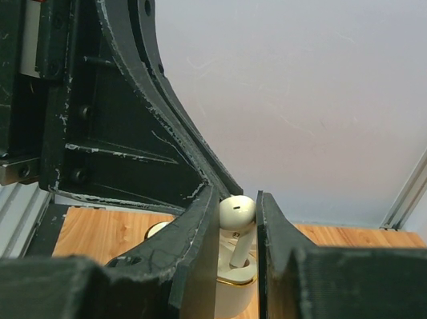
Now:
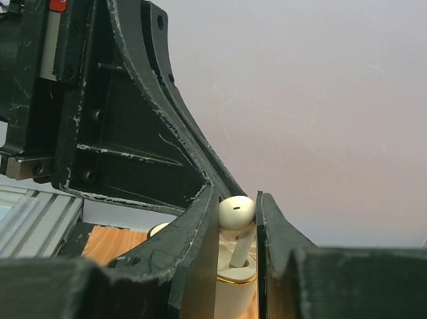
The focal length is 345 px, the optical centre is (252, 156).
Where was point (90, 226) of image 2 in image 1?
[64, 208]
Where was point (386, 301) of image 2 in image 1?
on the gripper
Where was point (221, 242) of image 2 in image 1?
moved
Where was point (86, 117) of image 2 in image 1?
moved
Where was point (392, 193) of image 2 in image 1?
[362, 162]
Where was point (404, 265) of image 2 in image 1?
on the gripper
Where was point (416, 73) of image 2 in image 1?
[388, 45]
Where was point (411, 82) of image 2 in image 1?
[382, 54]
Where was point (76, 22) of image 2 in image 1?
moved
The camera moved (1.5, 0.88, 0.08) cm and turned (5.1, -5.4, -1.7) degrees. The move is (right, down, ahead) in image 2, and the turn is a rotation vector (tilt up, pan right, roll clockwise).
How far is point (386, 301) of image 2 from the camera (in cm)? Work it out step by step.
In image 1: it moves with the camera, so can't triangulate
Estimated depth ≈ 3.2 cm
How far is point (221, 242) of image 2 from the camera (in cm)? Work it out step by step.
In image 1: it moved, so can't triangulate
Estimated depth ≈ 13.9 cm
